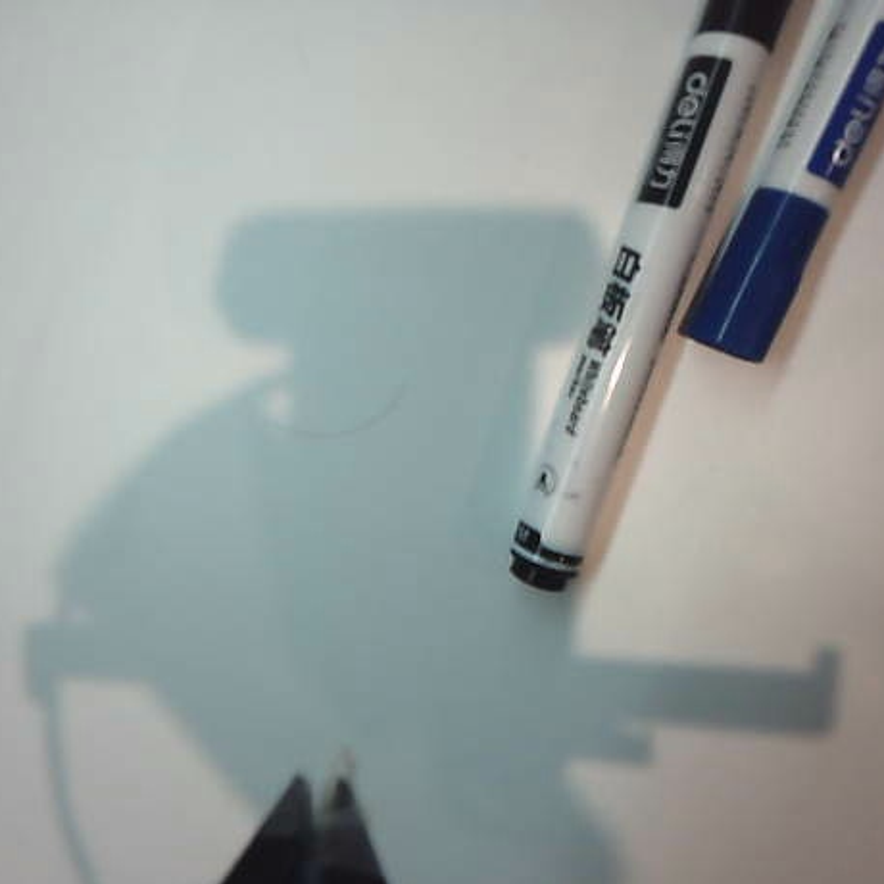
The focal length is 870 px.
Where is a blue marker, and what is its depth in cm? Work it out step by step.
Location: (752, 283)
Edges: (772, 151), (842, 184)
Apparent size = sqrt((842 - 772)**2 + (184 - 151)**2) = 77 px
Real size ~ 1.4 cm
Distance = focal length * real size / apparent size = 870 * 1.4 / 77 = 15.8 cm
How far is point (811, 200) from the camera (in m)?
0.164
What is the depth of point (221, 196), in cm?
19.9
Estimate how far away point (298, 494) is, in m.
0.205
